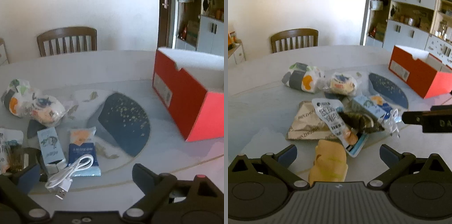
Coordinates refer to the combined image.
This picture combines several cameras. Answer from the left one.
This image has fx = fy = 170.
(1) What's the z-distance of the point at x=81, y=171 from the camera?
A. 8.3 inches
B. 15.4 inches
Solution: A. 8.3 inches
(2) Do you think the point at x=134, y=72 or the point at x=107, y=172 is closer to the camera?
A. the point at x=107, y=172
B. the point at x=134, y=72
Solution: A. the point at x=107, y=172
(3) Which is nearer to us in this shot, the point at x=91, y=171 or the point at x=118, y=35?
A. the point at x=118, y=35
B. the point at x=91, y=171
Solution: B. the point at x=91, y=171
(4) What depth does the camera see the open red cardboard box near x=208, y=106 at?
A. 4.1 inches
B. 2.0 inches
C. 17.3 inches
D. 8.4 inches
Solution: D. 8.4 inches
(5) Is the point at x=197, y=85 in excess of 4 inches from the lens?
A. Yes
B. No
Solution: A. Yes
